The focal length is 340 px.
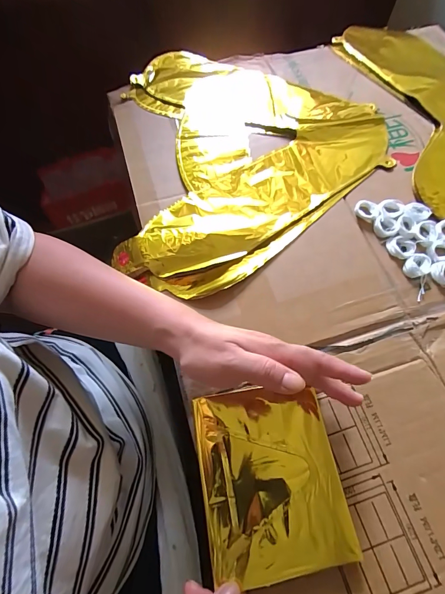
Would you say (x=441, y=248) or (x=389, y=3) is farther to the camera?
(x=389, y=3)

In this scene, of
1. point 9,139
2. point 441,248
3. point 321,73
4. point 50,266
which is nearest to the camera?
point 50,266

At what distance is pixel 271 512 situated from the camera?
278 millimetres

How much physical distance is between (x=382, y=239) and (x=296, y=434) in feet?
0.815

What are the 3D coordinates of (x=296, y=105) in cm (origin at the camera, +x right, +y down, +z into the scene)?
(10.7, -27.6, 48.6)

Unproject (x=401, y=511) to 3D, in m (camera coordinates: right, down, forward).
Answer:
(0.154, 0.184, 0.289)

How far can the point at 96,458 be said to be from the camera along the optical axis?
0.331 metres

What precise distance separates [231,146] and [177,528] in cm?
50.5

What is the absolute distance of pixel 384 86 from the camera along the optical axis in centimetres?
53.0

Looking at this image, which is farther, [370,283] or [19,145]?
[19,145]

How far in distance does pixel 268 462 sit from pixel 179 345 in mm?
132

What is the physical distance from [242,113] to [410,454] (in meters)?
0.462

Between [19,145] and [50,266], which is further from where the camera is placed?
[19,145]

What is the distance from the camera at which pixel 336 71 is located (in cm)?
53.6

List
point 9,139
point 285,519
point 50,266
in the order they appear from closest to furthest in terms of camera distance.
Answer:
point 285,519 → point 50,266 → point 9,139

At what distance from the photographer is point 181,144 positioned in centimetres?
46.0

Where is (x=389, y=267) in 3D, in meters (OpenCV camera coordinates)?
(0.193, -0.034, 0.387)

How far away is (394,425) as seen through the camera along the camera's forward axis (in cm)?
31.6

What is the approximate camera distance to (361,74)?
1.760ft

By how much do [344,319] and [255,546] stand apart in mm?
222

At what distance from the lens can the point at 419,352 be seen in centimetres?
34.5

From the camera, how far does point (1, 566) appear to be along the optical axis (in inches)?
8.27

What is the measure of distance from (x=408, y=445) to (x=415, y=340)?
0.104 meters
